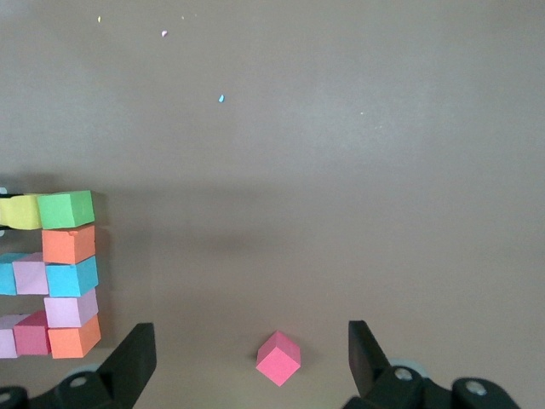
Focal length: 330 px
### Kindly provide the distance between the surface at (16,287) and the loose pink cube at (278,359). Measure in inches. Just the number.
19.8

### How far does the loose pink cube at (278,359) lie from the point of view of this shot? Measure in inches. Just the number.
23.6

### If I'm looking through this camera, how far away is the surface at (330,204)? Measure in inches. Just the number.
23.9

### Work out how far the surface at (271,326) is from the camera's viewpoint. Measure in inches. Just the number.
25.7

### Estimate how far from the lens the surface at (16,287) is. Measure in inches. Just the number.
23.8

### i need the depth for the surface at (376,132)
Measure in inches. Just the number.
22.9

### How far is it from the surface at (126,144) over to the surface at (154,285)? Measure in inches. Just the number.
10.9

